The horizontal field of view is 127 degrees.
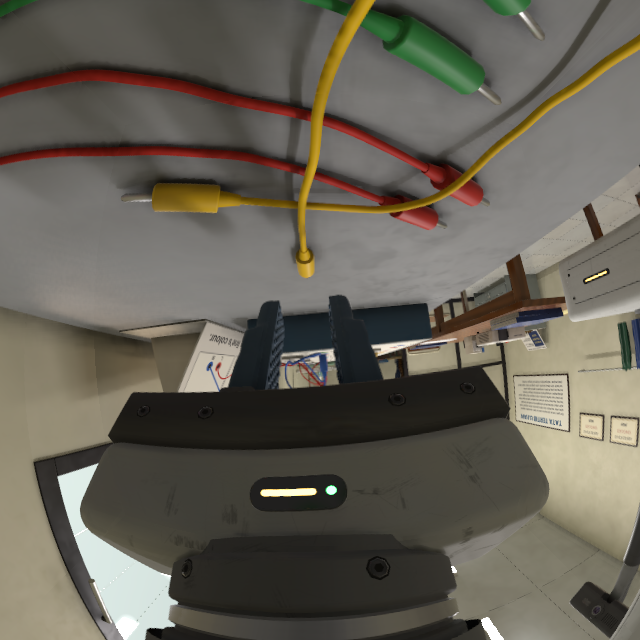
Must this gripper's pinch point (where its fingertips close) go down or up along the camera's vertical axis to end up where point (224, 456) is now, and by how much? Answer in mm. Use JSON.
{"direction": "down", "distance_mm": 34}

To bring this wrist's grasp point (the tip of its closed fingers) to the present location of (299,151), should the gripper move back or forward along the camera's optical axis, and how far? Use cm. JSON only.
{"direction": "back", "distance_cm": 6.3}

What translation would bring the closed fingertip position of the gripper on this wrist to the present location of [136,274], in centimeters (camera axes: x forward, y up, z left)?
(3.4, 3.3, 14.0)

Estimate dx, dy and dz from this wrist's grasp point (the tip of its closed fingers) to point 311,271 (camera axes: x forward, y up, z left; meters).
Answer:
(0.048, 0.032, -0.002)

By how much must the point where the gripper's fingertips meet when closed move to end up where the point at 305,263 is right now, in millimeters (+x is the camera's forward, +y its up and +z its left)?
(29, 35, 2)

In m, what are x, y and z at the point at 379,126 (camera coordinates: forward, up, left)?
(0.089, 0.072, -0.022)

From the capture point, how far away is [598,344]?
2.017 meters

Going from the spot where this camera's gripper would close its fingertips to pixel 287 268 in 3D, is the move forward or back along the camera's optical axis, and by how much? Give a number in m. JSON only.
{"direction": "forward", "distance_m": 0.067}

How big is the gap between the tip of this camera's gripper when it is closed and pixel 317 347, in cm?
24.3

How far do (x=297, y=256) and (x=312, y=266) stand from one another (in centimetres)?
1.6

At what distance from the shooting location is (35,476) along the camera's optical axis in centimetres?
21.0

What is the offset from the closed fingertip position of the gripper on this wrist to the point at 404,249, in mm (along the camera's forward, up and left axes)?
(45, 50, -73)

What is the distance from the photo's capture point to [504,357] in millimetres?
3962

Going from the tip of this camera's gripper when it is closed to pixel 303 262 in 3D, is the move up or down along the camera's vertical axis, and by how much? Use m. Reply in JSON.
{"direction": "up", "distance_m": 0.035}

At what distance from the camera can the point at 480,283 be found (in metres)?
3.382

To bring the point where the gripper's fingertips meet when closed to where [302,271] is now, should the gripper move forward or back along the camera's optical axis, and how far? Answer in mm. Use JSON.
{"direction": "forward", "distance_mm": 44}

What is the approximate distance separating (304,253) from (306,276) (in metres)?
0.035

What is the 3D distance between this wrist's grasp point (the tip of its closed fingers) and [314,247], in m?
0.056

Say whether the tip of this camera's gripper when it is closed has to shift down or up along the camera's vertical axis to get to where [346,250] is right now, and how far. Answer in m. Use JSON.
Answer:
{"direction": "up", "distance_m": 0.047}
